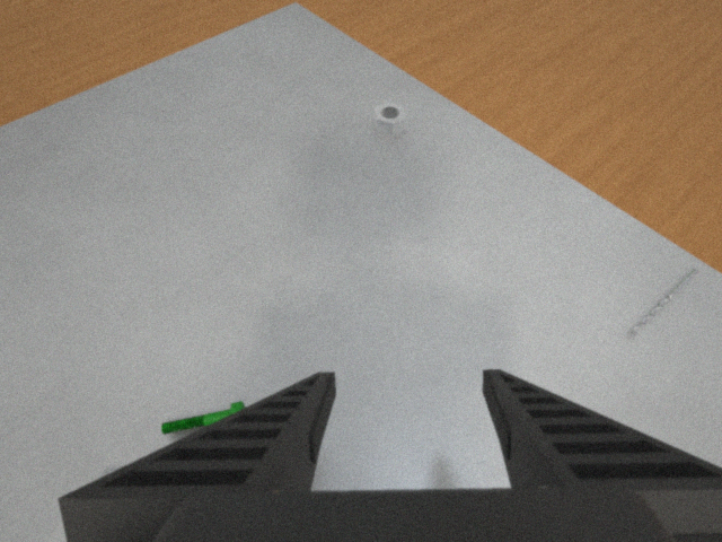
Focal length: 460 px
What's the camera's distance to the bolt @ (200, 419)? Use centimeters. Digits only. 20.5
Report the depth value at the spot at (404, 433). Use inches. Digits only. 8.0
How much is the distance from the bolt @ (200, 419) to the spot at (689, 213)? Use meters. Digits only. 1.334
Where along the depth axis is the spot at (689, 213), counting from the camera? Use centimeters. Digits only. 113.5
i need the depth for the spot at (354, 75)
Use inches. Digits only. 13.6
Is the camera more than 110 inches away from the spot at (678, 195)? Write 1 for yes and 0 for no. 0
